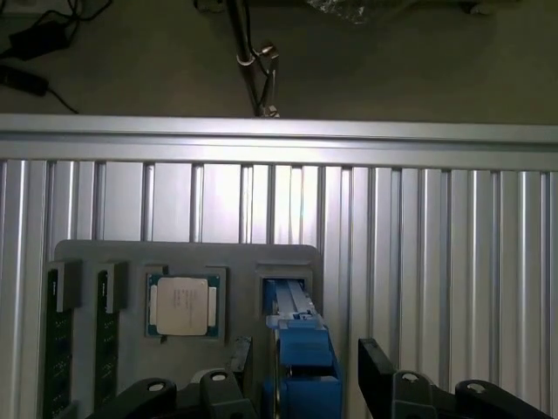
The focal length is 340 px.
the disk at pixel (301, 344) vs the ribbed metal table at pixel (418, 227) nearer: The disk
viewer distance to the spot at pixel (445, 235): 11 inches
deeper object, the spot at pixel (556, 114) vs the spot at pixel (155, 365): The spot at pixel (556, 114)
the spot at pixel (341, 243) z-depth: 11 inches
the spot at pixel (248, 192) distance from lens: 11 inches
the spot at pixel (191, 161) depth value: 11 inches
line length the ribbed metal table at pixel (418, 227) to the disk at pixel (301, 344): 8 inches
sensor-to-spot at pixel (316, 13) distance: 44 inches
